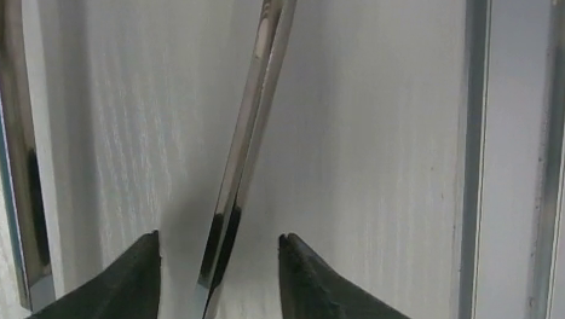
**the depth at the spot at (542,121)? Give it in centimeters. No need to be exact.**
18 centimeters

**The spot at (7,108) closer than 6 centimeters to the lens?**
No

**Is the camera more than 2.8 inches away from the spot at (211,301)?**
Yes

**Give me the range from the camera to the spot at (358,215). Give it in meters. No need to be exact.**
0.16 meters

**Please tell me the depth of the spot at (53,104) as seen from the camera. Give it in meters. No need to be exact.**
0.14 meters

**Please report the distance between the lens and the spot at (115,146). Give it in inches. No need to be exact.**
6 inches

